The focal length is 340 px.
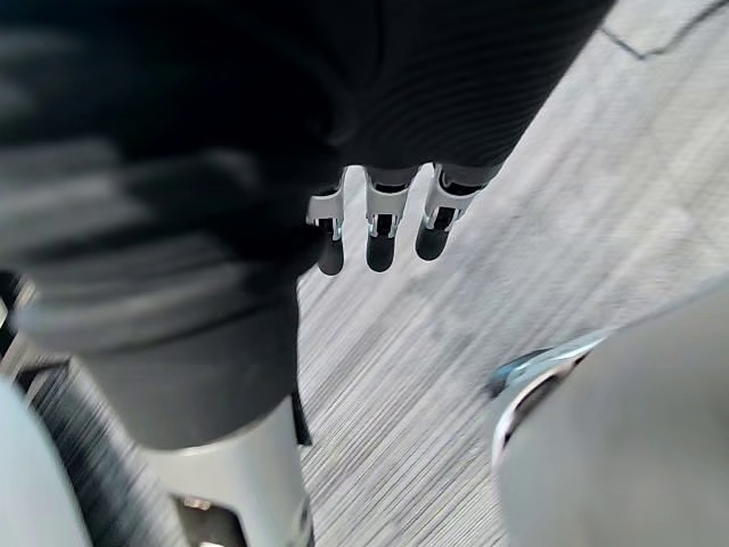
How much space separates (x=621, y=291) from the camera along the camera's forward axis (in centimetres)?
45.4

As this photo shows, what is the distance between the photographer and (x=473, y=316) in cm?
51.6

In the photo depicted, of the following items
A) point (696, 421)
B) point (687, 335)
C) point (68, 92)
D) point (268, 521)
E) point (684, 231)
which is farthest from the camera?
point (684, 231)

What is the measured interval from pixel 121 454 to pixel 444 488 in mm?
671

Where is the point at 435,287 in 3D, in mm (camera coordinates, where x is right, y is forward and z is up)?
(128, 540, -2)

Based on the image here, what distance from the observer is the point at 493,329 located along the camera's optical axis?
0.51 meters

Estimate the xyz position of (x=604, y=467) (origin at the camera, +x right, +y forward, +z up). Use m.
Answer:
(0.108, 0.148, -0.078)

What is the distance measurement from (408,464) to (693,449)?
468mm

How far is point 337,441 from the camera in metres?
0.58

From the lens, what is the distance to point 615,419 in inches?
5.94

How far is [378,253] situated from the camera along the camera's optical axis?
18.3 centimetres

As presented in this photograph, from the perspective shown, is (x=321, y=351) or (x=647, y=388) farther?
(x=321, y=351)

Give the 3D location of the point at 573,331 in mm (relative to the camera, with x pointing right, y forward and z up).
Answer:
(299, 469, -61)

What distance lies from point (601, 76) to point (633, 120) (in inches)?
3.07

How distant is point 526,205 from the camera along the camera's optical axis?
503 millimetres

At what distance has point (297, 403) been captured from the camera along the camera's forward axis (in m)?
0.08

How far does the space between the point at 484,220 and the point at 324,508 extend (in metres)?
0.54

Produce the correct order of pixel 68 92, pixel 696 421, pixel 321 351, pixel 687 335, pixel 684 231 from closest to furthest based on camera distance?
pixel 68 92, pixel 696 421, pixel 687 335, pixel 684 231, pixel 321 351

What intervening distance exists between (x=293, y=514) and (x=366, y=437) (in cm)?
53.1

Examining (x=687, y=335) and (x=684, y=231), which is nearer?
(x=687, y=335)

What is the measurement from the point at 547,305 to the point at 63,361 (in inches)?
40.30

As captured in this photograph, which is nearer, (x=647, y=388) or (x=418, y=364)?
(x=647, y=388)

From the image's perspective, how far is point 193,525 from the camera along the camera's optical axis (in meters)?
0.06
